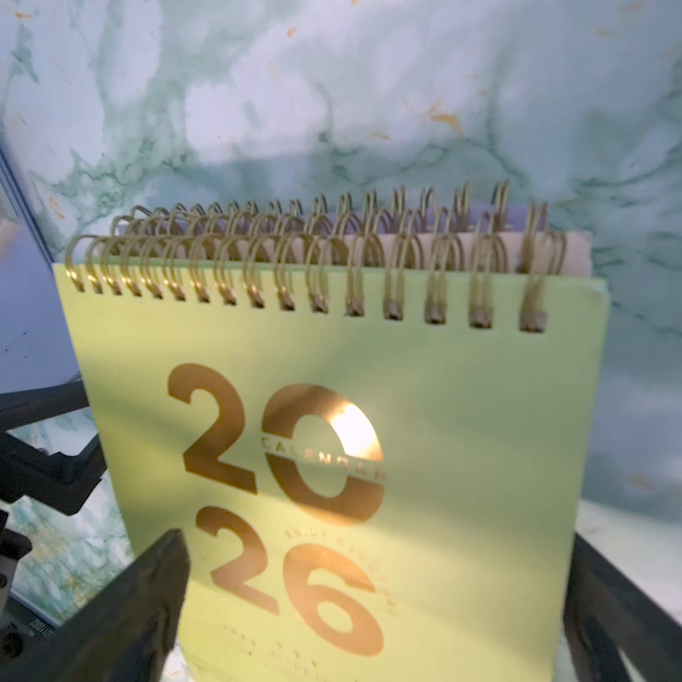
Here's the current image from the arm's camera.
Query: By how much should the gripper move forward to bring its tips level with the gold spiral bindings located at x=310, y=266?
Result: 1.5 cm
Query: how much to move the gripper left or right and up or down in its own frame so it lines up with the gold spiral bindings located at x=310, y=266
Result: left by 1.1 cm, up by 6.4 cm
